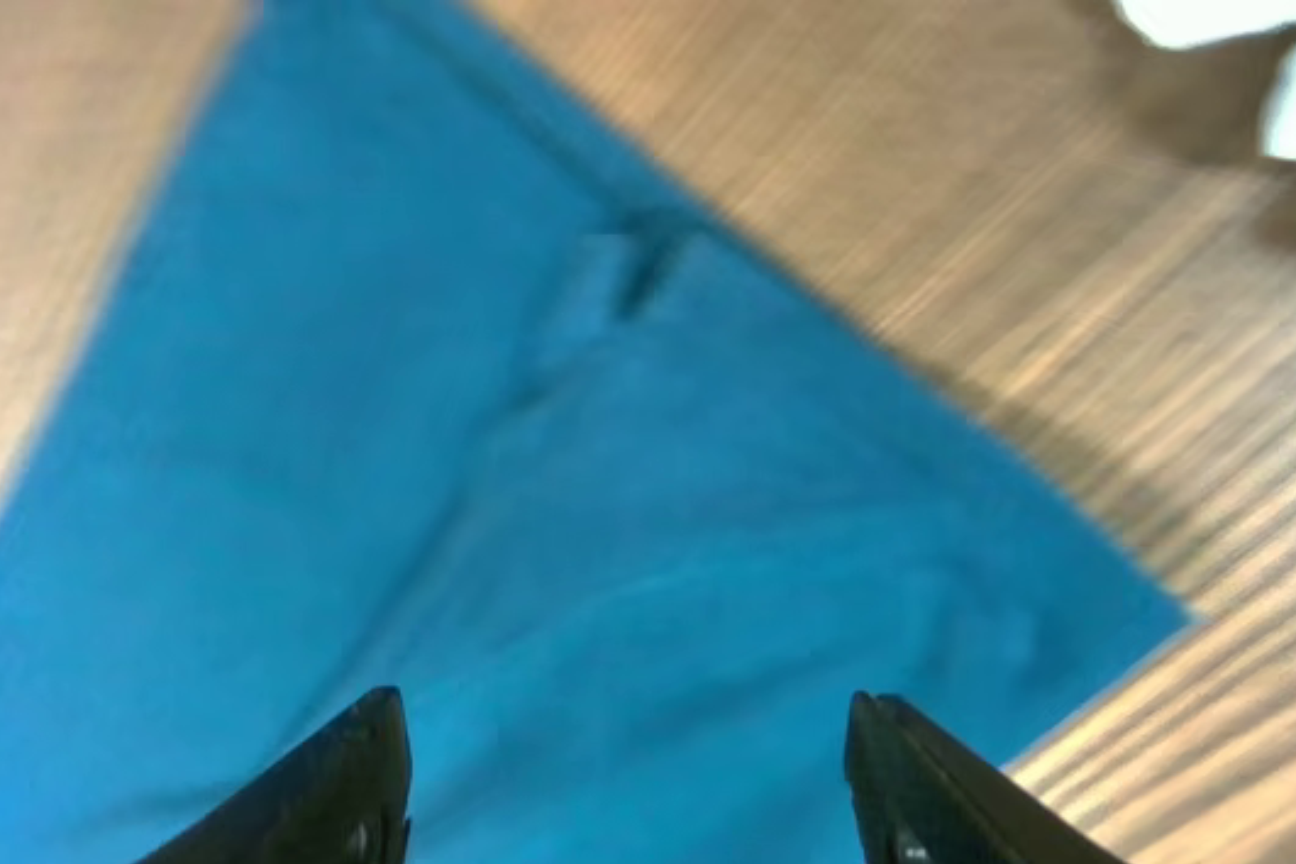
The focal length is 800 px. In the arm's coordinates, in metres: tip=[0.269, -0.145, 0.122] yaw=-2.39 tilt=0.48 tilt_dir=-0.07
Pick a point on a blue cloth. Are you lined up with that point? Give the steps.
Blue cloth: at (477, 452)
Where the gripper would land: (807, 527)
Error right in the picture ≈ -0.105 m
Error up in the picture ≈ 0.016 m
Picture right, in the arm's axes = (cos(yaw), sin(yaw)) = (cos(-2.39), sin(-2.39)) = (-0.731, -0.683)
Picture up, in the arm's axes = (-sin(yaw), cos(yaw)) = (0.683, -0.731)
Move = error right · picture right + error up · picture up = -0.105 · (-0.731, -0.683) + 0.016 · (0.683, -0.731) = (0.088, 0.060) m
Target = tip + move = (0.269, -0.145) + (0.088, 0.060) = (0.357, -0.085) m
Distance to move = √(0.088² + 0.060²) = 0.107 m
Lined up (within 0.02 m)? 0.107 ≥ 0.02, so no
